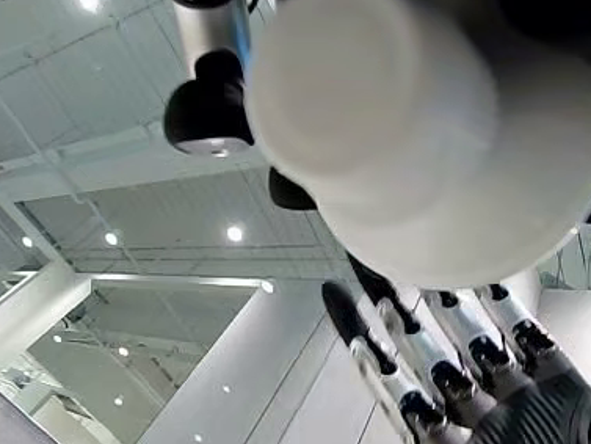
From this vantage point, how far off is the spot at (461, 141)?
66 millimetres
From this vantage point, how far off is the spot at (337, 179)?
68 millimetres
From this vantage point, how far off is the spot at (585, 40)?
55 millimetres
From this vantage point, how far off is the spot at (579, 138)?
66 millimetres
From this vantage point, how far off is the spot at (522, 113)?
67 millimetres
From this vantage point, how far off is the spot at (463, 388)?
169 millimetres
